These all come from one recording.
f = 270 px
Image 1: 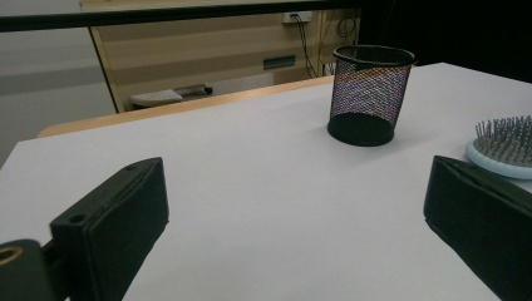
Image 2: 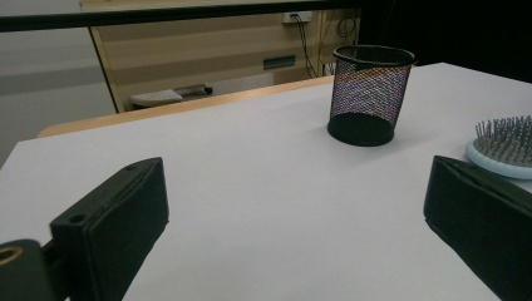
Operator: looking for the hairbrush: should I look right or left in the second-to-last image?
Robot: right
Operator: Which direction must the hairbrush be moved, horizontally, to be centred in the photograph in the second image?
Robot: left
